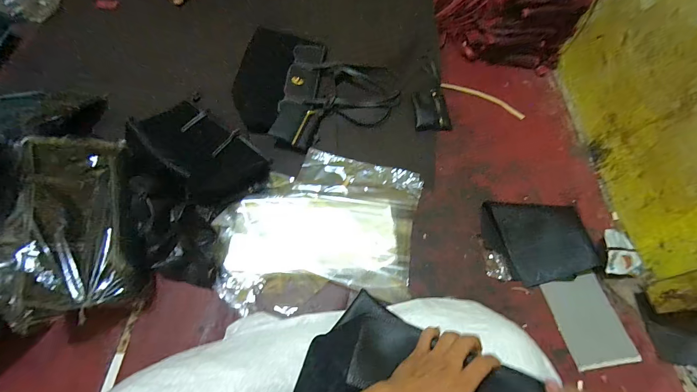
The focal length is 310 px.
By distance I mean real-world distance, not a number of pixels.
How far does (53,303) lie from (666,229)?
117.2cm

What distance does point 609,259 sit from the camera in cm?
67.2

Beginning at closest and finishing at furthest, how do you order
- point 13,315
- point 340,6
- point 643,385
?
point 13,315 → point 643,385 → point 340,6

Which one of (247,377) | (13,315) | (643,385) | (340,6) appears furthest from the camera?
(340,6)

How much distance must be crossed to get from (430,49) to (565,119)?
470 mm

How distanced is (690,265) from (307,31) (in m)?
1.056

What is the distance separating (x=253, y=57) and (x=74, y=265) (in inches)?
26.09

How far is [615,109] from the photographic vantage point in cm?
79.7

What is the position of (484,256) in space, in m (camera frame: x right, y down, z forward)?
(0.308, 0.136, 0.699)

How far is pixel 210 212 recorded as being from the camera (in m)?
0.691

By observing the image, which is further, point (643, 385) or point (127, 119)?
point (127, 119)

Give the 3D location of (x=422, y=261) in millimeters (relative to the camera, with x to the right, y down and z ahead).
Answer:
(165, 145, 690)

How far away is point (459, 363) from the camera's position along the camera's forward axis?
1.238 feet

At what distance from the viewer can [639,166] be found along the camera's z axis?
0.720 metres

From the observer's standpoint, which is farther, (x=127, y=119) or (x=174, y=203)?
(x=127, y=119)

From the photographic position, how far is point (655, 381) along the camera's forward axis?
0.595m

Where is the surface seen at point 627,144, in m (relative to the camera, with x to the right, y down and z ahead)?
(0.682, -0.126, 0.756)

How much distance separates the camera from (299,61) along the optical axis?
94.4 centimetres

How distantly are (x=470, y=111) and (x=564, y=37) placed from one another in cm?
39.2

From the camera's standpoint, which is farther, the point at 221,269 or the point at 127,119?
the point at 127,119

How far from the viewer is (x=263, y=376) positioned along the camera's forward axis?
0.423 m

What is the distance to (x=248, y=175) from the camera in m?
0.755

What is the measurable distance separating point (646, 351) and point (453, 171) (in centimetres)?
52.8
